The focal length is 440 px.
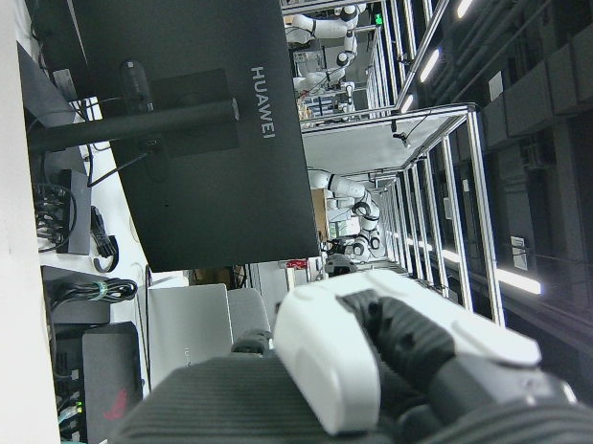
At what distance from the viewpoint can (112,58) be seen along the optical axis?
69.0 centimetres

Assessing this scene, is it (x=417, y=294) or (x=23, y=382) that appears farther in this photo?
(x=23, y=382)

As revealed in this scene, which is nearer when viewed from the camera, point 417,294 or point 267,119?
point 417,294

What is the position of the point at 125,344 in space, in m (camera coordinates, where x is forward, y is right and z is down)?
(0.767, -0.294, 0.211)

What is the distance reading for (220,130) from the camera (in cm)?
69.5

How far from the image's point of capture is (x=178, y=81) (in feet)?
2.24

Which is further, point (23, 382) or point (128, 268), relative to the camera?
point (128, 268)

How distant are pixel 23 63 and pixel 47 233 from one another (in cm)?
25.5

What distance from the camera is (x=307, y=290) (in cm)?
10.9

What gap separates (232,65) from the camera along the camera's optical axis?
663mm

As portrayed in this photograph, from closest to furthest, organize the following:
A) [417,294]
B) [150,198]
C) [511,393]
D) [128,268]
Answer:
[511,393] < [417,294] < [150,198] < [128,268]

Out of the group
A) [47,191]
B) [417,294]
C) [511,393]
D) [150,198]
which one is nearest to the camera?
[511,393]

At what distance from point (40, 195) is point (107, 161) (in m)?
0.23

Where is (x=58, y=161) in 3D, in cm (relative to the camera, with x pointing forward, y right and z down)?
(71.6, -38.2, -9.8)

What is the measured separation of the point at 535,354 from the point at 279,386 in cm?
5.2

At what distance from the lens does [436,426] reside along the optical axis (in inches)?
3.16

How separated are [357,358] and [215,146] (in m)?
0.65

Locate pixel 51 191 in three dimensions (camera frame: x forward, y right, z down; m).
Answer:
(0.668, -0.368, -0.045)

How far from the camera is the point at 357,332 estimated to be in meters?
0.09

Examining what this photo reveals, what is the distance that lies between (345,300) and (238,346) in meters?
0.05

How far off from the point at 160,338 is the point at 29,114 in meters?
0.49

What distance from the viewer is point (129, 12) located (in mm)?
667

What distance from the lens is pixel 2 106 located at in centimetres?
53.0
